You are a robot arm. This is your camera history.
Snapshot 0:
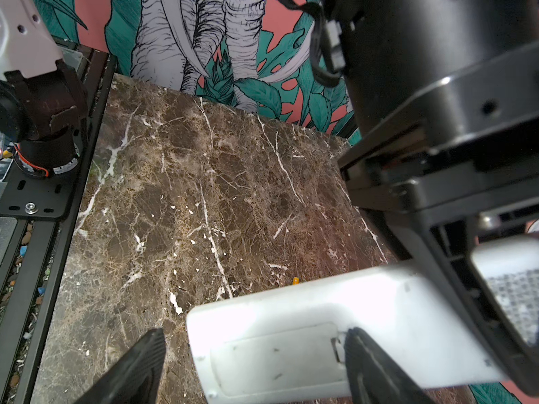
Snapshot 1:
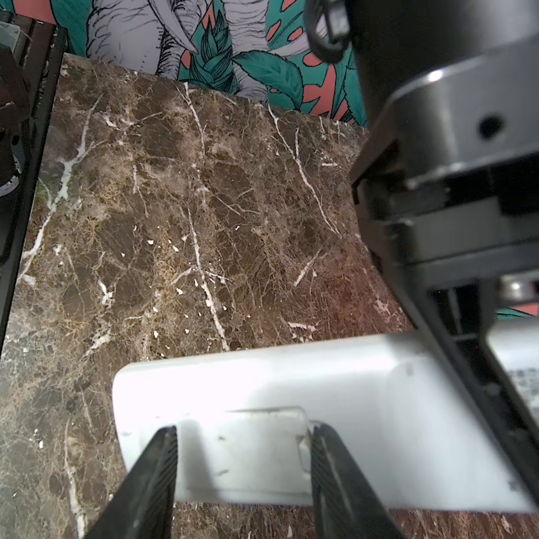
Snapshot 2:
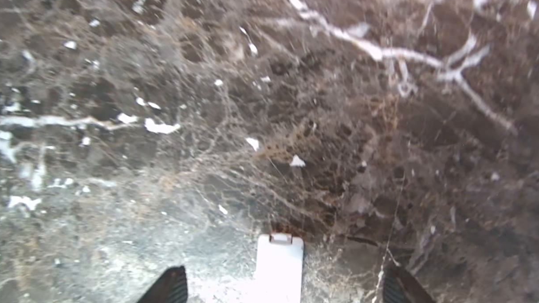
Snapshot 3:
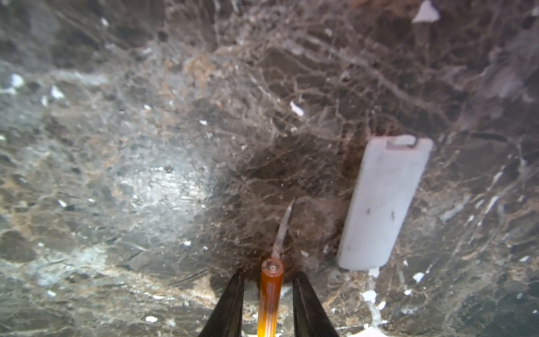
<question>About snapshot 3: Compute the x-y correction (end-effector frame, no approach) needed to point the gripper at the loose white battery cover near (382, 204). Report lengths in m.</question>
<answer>Before approaching the loose white battery cover near (382, 204), the arm must first move 0.047 m to the right and 0.043 m up.</answer>
